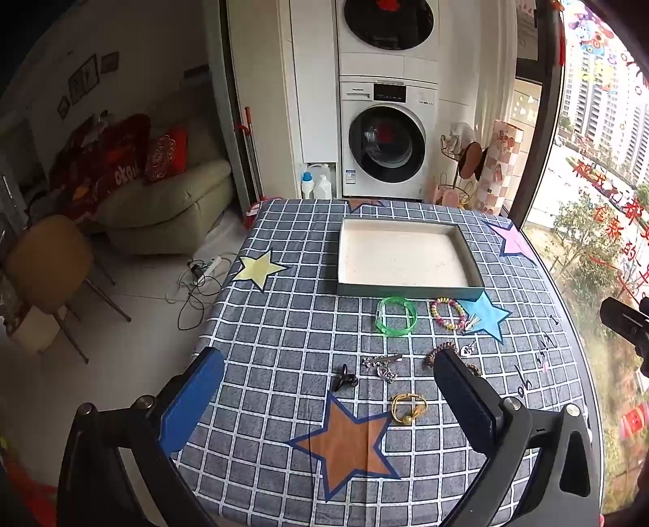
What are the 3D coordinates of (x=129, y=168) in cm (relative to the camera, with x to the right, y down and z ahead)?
(-155.5, -85.5, 136.8)

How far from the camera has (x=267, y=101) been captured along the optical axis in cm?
100.2

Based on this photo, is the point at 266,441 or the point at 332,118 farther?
the point at 332,118

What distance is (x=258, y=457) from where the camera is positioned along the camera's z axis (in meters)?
0.272

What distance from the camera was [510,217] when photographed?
1.194 metres

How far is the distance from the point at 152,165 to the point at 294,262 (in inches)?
59.43

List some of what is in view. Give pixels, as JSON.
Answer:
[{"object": "brown coiled bracelet", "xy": [435, 352]}]

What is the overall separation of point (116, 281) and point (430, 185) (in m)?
2.261

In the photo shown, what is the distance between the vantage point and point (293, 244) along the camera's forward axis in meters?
0.573

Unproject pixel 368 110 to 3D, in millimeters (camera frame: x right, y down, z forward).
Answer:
(236, -966, 1202)

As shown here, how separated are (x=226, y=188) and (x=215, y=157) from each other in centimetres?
23.2

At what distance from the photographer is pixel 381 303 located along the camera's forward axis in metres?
0.434

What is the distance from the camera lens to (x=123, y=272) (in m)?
1.352

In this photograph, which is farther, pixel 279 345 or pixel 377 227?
pixel 377 227

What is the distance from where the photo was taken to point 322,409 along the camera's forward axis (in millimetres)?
322

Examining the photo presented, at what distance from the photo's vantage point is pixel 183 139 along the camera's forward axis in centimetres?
127.0

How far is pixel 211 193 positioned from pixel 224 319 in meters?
1.013

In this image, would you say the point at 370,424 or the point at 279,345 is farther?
the point at 279,345
